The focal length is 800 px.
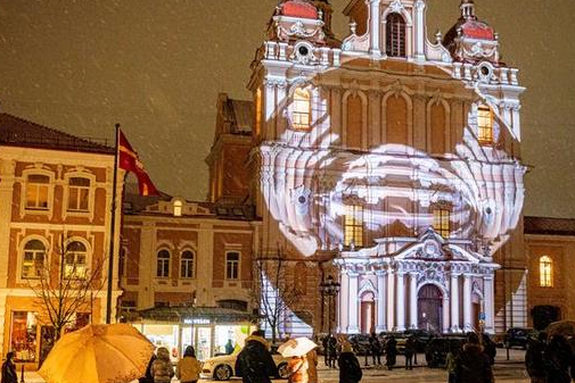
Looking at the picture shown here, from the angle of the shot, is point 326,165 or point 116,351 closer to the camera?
point 116,351

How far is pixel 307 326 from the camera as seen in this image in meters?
53.5

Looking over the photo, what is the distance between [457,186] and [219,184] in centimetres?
2087

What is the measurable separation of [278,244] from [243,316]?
1918cm

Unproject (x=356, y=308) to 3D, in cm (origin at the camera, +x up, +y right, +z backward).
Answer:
(-781, 463, -5292)

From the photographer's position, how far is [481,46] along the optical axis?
62.8 metres

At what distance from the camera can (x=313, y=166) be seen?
56.6 meters

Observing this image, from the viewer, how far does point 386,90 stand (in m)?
59.0

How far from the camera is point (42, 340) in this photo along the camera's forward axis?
36.1m

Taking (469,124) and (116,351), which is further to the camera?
(469,124)

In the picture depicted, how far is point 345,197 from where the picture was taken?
56743 mm

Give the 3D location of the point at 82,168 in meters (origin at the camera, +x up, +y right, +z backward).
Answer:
(1.04, -9.43, -37.29)

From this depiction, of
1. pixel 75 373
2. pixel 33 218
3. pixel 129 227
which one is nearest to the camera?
pixel 75 373

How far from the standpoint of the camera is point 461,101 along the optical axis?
60544 millimetres

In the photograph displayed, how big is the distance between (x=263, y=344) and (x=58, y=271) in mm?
26480

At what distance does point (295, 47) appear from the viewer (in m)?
57.4

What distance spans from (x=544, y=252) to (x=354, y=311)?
63.7ft

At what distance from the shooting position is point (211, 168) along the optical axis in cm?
7620

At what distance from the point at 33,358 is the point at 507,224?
37.1 m

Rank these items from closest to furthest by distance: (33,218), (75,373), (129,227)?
1. (75,373)
2. (33,218)
3. (129,227)

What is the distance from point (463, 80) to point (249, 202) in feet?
61.3

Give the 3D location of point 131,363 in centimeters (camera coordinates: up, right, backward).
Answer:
(-137, -124, -635)

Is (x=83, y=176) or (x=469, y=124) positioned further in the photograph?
(x=469, y=124)
